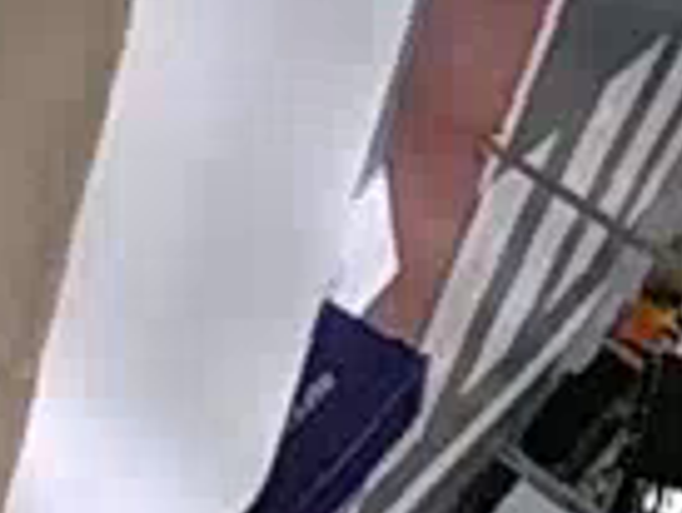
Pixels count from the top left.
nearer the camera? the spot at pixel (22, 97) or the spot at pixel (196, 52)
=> spot at pixel (22, 97)
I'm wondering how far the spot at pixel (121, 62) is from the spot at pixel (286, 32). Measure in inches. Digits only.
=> 4
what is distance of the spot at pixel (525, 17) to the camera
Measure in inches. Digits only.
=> 136
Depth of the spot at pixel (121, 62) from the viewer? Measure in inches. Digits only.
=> 17
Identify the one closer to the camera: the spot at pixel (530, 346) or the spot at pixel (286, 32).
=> spot at pixel (286, 32)
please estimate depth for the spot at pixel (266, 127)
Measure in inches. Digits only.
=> 22
